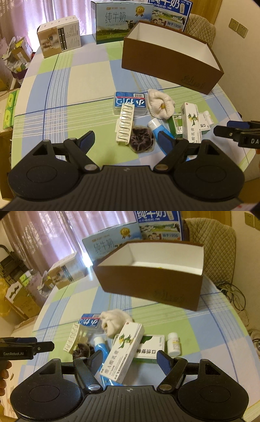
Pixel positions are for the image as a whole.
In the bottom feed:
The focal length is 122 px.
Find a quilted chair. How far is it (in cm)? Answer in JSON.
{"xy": [218, 251], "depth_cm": 52.5}
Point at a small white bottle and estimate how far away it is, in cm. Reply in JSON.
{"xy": [173, 344], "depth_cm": 23.7}
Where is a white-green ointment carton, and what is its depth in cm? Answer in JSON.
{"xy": [123, 354], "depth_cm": 22.0}
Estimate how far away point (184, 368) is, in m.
0.076
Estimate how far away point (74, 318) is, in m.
0.413
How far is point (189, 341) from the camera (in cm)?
25.6
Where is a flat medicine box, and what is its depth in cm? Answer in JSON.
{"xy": [150, 347], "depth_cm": 24.3}
